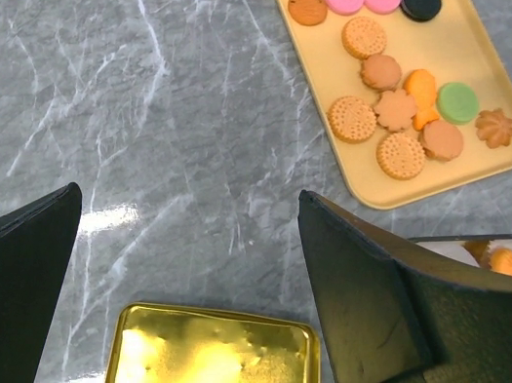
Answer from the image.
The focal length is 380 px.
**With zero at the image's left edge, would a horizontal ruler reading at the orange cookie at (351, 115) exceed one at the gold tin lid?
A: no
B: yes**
B

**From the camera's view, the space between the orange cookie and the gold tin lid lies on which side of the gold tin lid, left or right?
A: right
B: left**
A

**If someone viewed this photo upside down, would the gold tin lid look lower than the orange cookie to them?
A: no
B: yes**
A

